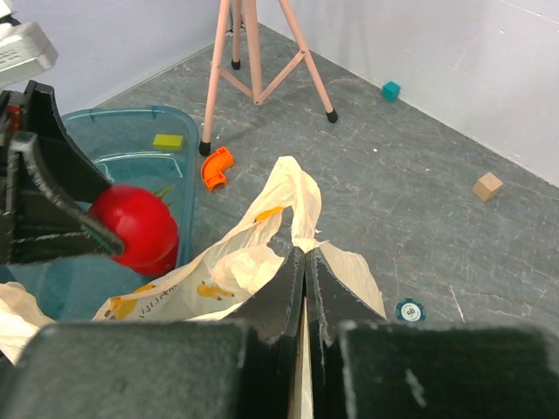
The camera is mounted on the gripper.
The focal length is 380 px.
- the surface at x=262, y=177 depth from viewpoint: 64.5cm
- the surface at x=449, y=298 depth from viewpoint: 50.9cm
- the surface at x=441, y=314 depth from viewpoint: 49.8cm
- the surface at x=479, y=113 depth from viewpoint: 64.3cm
- the surface at x=341, y=291 depth from viewpoint: 9.6cm
- the surface at x=329, y=34 depth from viewpoint: 78.6cm
